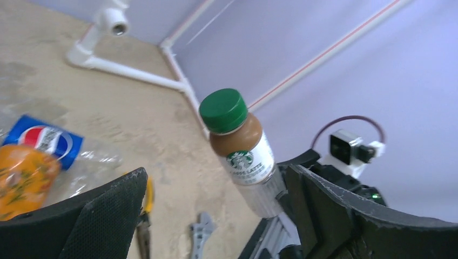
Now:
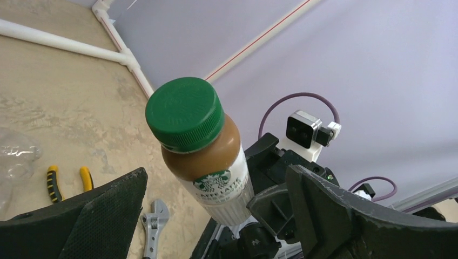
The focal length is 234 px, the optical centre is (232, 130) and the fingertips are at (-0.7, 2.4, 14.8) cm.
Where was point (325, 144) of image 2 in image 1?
[366, 161]
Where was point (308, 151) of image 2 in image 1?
[348, 168]
